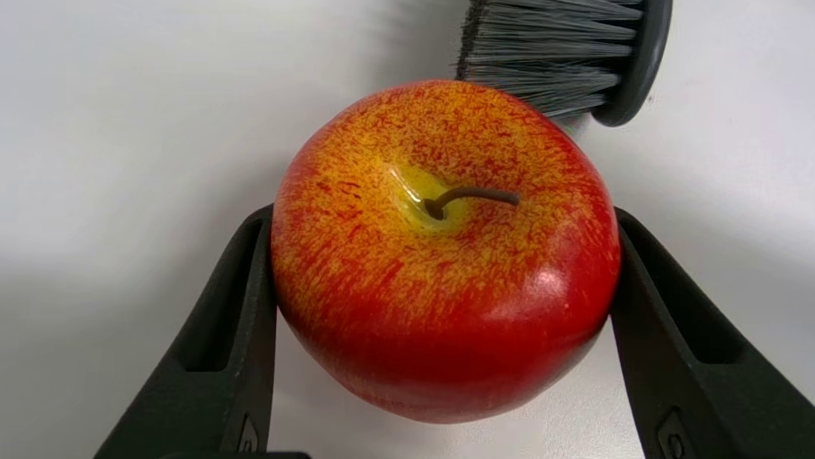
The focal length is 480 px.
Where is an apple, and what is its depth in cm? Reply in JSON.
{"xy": [444, 229], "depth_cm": 9.2}
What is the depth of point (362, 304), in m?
0.084
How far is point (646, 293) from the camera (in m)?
0.089
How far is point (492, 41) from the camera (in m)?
0.153
